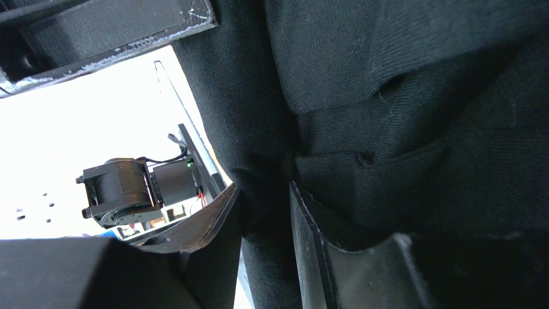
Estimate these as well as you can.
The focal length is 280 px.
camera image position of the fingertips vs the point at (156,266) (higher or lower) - Higher
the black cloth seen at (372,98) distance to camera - 8.8 cm
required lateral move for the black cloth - Right
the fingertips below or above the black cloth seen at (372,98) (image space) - Below
